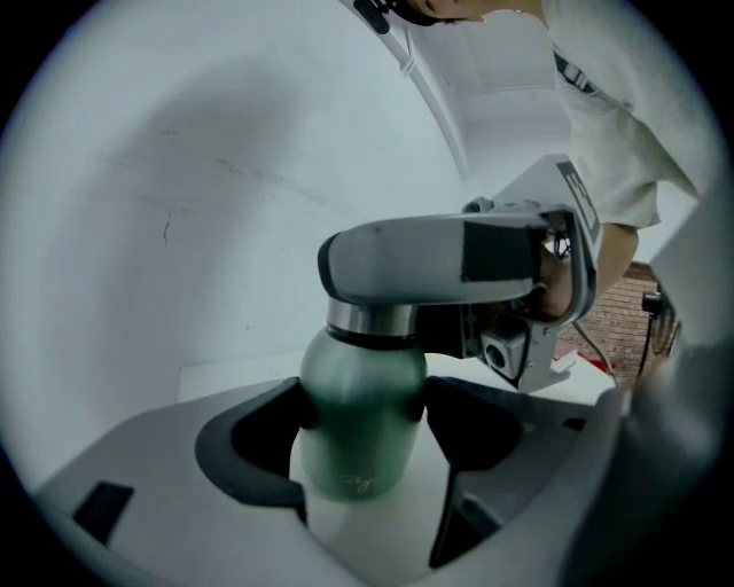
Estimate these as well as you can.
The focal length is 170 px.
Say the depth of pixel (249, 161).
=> roughly 191 millimetres
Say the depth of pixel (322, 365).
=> roughly 86 millimetres
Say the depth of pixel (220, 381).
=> roughly 160 millimetres
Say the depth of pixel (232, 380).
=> roughly 170 millimetres
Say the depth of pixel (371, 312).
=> roughly 82 millimetres
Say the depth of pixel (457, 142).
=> roughly 1058 millimetres
